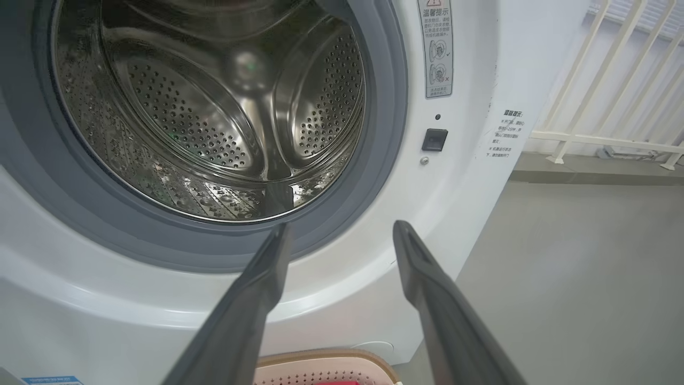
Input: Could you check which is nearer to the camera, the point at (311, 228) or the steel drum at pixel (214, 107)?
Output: point at (311, 228)
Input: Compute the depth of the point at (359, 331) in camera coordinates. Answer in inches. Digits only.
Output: 16.2
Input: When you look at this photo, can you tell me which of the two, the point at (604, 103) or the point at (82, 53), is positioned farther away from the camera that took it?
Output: point at (604, 103)
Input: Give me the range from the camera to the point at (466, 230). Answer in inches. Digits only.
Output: 12.9
